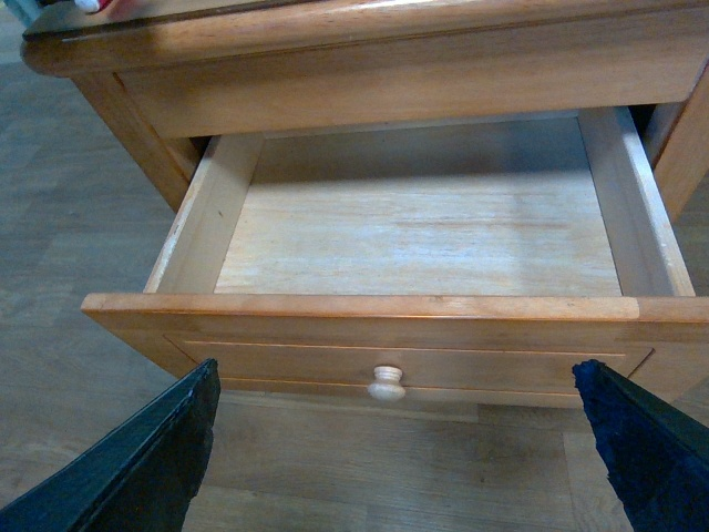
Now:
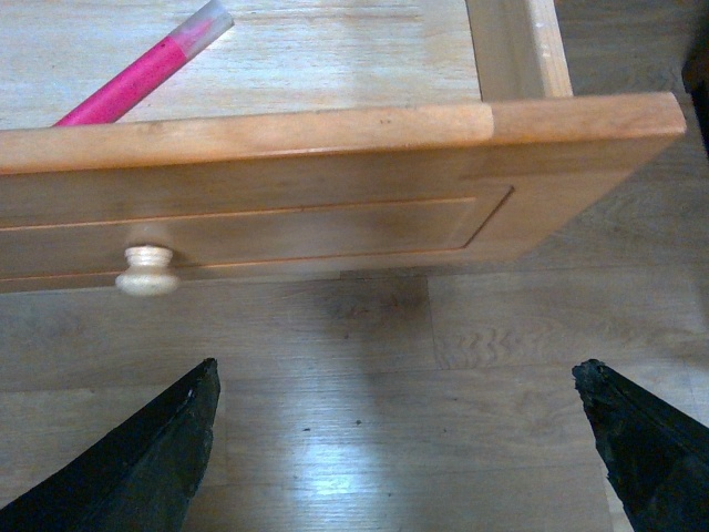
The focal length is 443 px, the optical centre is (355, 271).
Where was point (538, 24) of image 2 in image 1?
[663, 244]
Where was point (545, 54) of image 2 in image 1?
[670, 264]
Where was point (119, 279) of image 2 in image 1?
[372, 386]
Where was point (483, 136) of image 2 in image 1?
[633, 316]
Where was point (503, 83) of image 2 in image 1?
[638, 276]
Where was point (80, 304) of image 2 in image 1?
[256, 416]
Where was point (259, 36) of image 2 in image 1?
[453, 235]
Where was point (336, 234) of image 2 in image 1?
[518, 371]
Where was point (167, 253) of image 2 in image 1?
[400, 373]
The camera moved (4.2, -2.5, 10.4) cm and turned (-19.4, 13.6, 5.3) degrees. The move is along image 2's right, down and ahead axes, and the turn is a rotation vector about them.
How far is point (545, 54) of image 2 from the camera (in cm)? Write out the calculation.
In image 1: (670, 264)
Lens distortion: small
Without the rotation = (670, 264) rotated by (19.4, -13.6, -5.3) degrees = (539, 94)
Disparity in y = 94 − 54 = 40 px
Pixels from centre = 94 − 271 = -177 px
Depth = (focal length × move down − pixels from centre × move ahead) / disparity = (443 × (-2.5) − (-177) × 10.4) / 40 = (-1107.5 − (-1840.8)) / 40 = 733.3 / 40 = 18.3 cm
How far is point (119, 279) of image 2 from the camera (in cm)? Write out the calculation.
In image 1: (372, 386)
Lens distortion: small
Without the rotation = (372, 386) rotated by (19.4, -13.6, -5.3) degrees = (269, 236)
Disparity in x = 269 − 119 = 150 px
Pixels from centre = 269 − 355 = -86 px
Depth = (focal length × move right − pixels from centre × move ahead) / disparity = (443 × 4.2 − (-86) × 10.4) / 150 = (1860.6 − (-894.4)) / 150 = 2755 / 150 = 18.4 cm
